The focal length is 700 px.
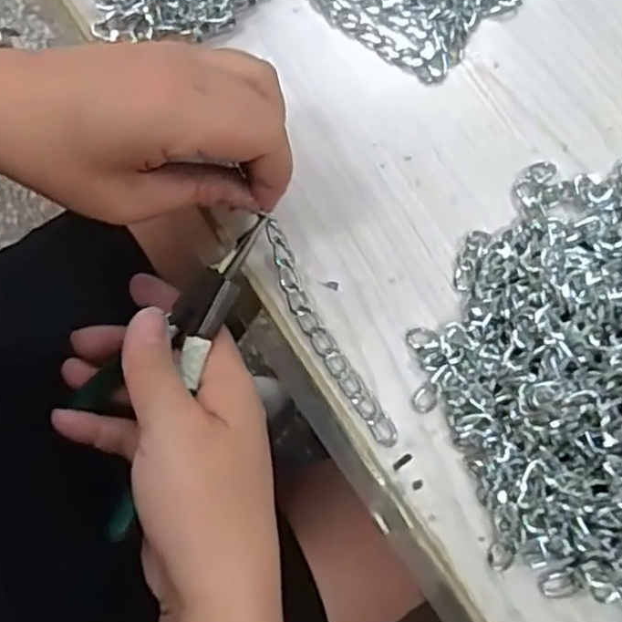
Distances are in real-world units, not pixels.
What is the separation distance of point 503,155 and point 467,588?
0.208 m

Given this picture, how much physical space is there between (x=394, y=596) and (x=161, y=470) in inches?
14.64

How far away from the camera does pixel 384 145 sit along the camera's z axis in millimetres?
354

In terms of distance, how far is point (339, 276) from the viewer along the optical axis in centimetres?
34.8

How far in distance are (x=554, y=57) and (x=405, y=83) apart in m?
0.080

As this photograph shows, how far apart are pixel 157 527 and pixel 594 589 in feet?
0.634

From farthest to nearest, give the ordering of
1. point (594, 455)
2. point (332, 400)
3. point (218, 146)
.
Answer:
point (332, 400) > point (594, 455) > point (218, 146)

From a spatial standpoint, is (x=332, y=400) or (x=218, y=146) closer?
(x=218, y=146)

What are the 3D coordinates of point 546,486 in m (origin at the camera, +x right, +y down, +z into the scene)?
(0.105, 0.077, 0.320)

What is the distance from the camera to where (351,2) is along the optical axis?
1.174ft

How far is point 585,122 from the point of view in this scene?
353 mm

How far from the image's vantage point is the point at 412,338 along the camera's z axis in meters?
0.340

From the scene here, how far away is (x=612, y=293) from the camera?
0.989 feet

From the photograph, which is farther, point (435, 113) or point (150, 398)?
point (435, 113)

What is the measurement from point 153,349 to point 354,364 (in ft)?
0.323

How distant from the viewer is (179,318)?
0.325 metres

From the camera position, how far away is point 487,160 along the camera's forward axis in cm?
35.1

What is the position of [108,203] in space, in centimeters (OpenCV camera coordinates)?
(-8.3, -4.4, 28.3)

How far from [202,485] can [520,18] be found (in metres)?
0.281

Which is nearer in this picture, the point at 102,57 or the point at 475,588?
the point at 102,57

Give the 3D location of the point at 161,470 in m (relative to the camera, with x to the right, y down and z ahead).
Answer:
(-0.057, 0.060, 0.276)

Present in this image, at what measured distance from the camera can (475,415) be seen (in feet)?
1.085

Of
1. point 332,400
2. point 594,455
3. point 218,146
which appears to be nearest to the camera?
point 218,146
